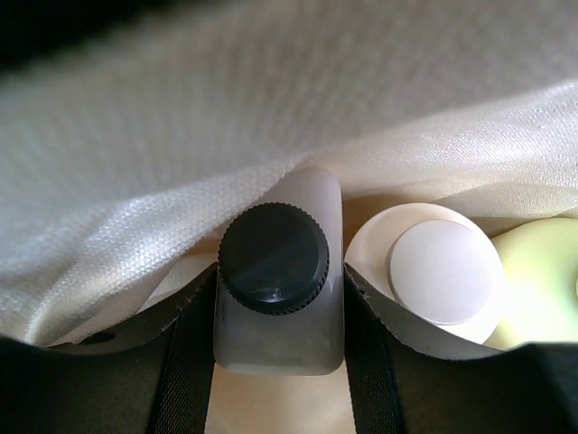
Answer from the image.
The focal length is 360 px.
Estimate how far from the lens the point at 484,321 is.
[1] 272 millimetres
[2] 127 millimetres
[2]
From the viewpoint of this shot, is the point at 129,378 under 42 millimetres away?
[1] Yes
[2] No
[2]
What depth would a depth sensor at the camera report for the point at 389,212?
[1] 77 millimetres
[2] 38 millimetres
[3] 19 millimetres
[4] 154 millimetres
[4]
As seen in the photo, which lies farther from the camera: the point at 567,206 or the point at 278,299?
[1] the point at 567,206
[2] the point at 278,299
[1]
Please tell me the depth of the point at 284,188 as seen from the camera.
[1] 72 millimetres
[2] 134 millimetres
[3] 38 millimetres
[2]
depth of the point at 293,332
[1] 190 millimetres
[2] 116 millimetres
[2]
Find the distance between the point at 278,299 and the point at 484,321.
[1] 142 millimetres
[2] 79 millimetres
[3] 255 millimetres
[2]
